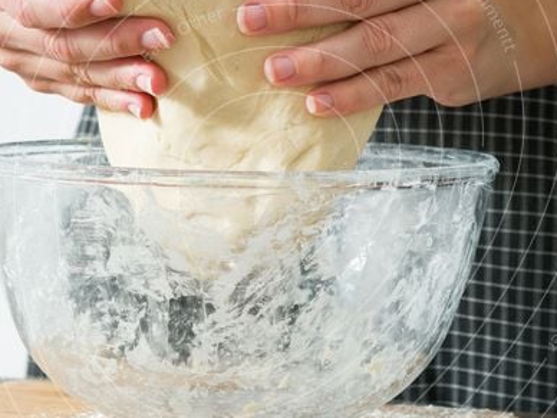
Could you estimate how far the clear glass bowl is from the camera (centimeters)?
=> about 81.3 centimetres
Please report the distance between the lens and the glass bowl rim. In centimeters, please.
=> about 75.0 centimetres
